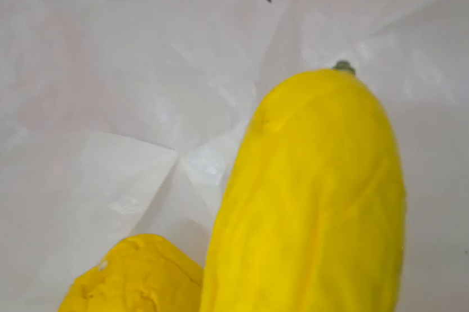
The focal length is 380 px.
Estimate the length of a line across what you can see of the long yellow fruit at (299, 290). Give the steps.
True size ≈ 3.7 cm
Edges: (204, 279), (394, 302)
Size in the image = √((394 − 204)² + (302 − 279)²) = 191 px
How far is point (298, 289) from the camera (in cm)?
6.6
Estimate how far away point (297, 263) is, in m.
0.07
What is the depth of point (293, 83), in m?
0.08
